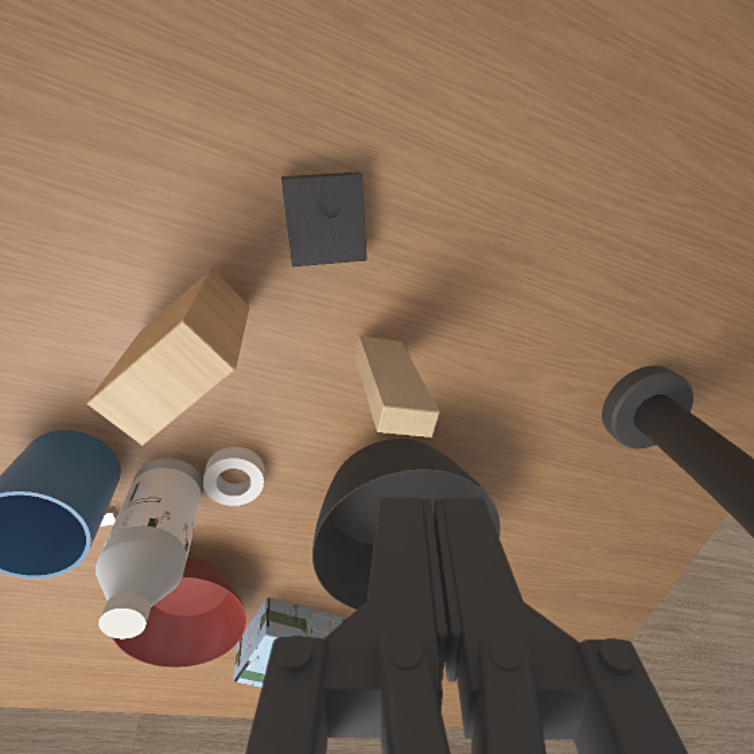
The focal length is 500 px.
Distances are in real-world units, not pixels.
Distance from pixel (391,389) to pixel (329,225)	13.3 cm
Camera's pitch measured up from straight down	28°
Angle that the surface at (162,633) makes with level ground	60°
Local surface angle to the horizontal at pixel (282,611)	90°
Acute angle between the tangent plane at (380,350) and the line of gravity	0°
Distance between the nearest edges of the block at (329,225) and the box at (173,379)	5.2 cm
